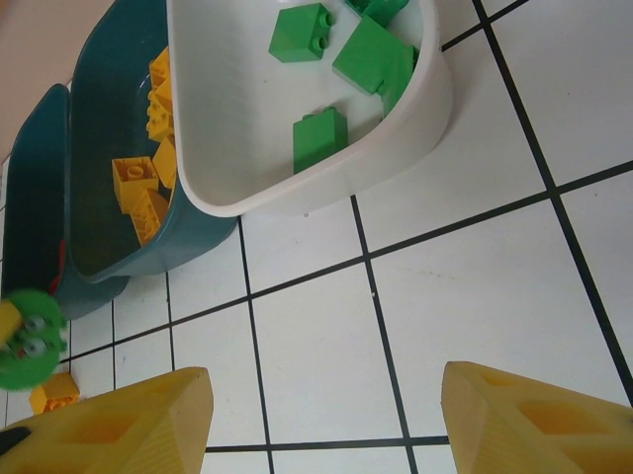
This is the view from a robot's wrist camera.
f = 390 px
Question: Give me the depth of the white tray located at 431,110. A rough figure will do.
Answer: approx. 0.18 metres

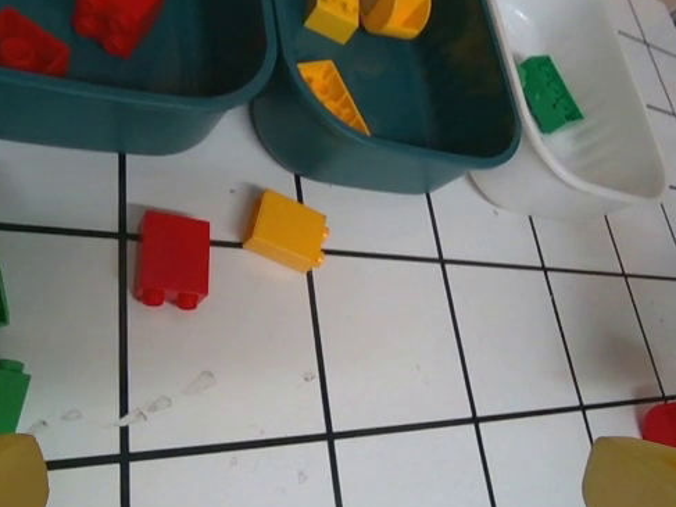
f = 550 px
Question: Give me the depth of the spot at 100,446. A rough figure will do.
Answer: approx. 0.22 metres

